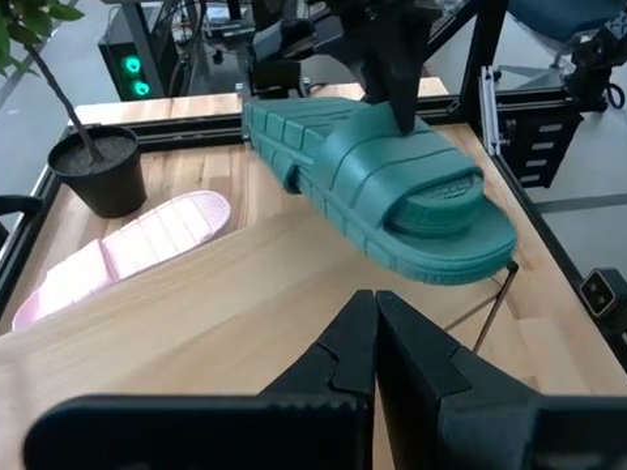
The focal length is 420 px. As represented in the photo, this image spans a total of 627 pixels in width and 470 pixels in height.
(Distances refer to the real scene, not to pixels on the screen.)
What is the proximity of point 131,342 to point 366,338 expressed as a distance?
0.325 meters

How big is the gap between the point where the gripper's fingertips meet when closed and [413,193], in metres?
0.156

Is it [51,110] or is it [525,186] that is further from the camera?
[51,110]

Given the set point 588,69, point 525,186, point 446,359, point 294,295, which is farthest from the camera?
point 525,186

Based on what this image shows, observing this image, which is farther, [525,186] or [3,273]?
[525,186]

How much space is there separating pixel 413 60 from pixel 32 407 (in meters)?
0.368

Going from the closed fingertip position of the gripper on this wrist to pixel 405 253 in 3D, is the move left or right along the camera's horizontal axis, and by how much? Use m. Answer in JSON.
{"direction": "right", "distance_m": 0.037}

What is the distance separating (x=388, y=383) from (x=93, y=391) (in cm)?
31.2

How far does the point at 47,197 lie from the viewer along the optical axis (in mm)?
675

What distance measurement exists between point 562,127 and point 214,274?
2.492ft

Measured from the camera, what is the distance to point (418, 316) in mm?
87

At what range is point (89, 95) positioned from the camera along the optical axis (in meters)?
2.723

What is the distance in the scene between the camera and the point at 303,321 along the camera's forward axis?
354 mm

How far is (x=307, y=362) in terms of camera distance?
0.221 ft

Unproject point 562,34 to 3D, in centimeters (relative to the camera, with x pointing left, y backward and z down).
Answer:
(-119.2, -193.8, -96.1)

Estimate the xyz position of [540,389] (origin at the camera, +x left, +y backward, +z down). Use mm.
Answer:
(-250, -446, 171)

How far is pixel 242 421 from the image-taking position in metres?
0.035

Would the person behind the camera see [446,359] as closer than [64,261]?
Yes

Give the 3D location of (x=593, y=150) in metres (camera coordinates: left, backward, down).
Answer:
(-1.473, -2.116, -0.443)

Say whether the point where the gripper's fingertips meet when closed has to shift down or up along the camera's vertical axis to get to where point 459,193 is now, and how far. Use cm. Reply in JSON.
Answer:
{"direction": "up", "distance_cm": 4.5}

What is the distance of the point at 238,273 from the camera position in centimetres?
39.3

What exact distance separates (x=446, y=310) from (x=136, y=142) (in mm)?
506

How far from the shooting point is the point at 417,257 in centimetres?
24.3

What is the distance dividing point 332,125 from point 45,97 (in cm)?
307.3

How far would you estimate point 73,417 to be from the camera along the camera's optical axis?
0.036 meters

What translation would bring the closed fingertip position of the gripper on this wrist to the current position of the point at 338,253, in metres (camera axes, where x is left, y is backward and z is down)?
(-0.007, -0.293, -0.002)

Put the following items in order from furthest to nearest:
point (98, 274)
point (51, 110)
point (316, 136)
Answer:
point (51, 110)
point (98, 274)
point (316, 136)
